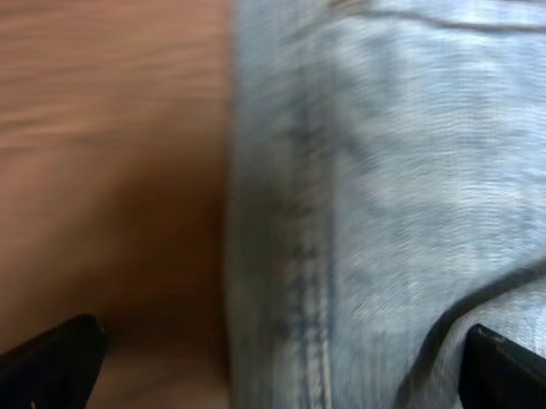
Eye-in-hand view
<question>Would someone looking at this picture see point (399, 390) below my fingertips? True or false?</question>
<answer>true</answer>
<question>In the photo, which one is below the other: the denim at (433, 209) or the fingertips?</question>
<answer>the fingertips</answer>
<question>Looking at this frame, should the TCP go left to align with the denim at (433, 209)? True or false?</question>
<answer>false</answer>
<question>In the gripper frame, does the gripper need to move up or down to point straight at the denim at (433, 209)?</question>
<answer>up</answer>
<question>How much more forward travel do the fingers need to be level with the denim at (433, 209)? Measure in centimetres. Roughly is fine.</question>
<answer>2</answer>
